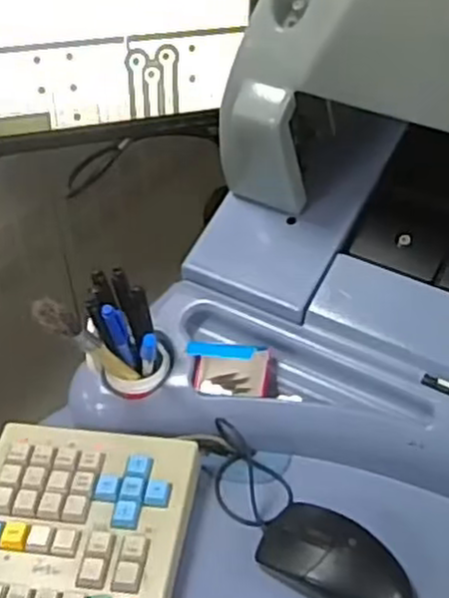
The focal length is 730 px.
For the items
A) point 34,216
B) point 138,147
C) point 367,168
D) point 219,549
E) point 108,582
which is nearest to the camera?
point 108,582

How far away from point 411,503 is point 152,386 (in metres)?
0.225

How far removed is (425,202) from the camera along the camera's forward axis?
635 mm

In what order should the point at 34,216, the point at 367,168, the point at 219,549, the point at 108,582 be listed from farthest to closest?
the point at 34,216, the point at 367,168, the point at 219,549, the point at 108,582

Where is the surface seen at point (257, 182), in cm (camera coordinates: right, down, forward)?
(2.9, -10.1, 63.4)

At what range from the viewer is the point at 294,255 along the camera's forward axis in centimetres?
63.9

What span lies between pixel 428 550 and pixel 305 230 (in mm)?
282

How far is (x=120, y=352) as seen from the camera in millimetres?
585

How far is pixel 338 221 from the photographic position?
25.43 inches

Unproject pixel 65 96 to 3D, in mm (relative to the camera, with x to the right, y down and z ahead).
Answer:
(-151, -193, 702)

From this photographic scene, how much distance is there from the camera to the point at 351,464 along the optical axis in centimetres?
58.1

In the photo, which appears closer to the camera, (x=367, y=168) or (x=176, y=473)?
(x=176, y=473)

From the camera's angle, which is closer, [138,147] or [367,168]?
[367,168]

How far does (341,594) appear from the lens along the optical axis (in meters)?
0.507

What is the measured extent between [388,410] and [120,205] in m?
0.819

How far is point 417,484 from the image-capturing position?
0.560m

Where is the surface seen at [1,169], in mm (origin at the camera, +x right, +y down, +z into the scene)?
(-304, -177, 1014)

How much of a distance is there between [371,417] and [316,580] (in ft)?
0.432

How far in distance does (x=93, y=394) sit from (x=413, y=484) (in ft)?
0.898

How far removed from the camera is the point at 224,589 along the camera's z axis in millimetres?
557

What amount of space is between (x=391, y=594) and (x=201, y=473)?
172 millimetres

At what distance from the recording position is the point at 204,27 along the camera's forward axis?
2.247 feet

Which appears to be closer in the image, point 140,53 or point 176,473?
point 176,473
